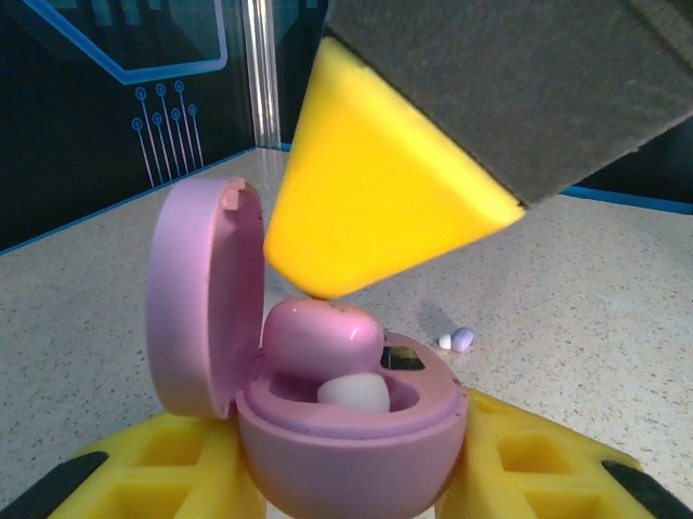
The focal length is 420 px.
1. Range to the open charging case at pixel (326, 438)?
Approximately 5.7 centimetres
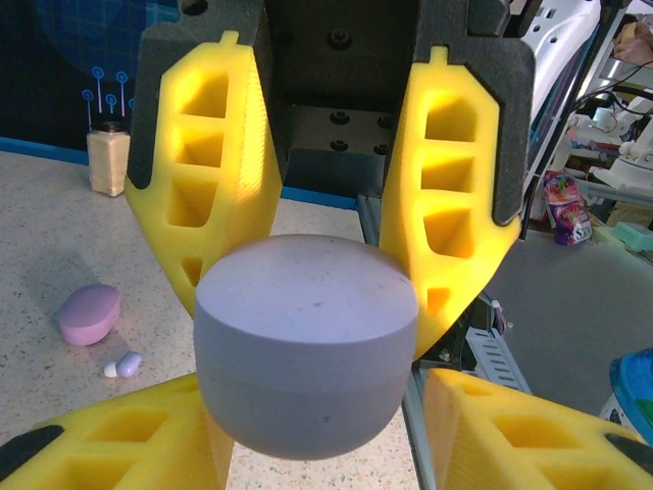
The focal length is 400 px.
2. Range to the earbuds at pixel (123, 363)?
Approximately 30.9 centimetres
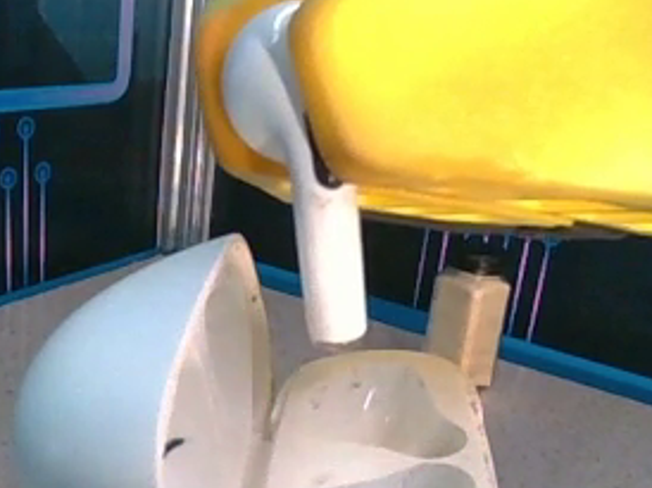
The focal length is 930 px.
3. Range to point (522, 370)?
Approximately 72.2 centimetres
